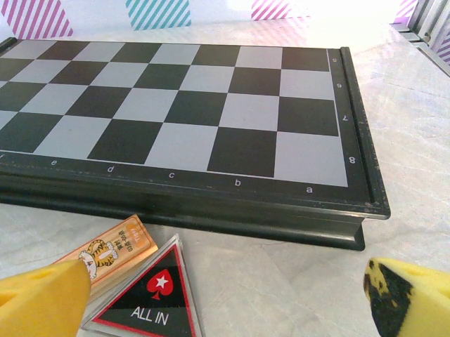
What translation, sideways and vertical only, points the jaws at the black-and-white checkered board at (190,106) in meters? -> Shift 0.026 meters left and 0.024 meters up.
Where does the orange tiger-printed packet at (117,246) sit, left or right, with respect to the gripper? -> Left, no doubt.
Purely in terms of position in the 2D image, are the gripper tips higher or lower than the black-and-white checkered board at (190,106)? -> In the 2D image, the gripper tips appear lower than the black-and-white checkered board at (190,106).
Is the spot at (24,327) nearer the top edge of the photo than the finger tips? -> No.
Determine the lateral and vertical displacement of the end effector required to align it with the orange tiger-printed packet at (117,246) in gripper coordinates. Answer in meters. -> Move the gripper 0.064 meters left and 0.041 meters down.
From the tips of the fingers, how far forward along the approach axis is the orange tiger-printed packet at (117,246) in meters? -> Something like 0.059 meters.
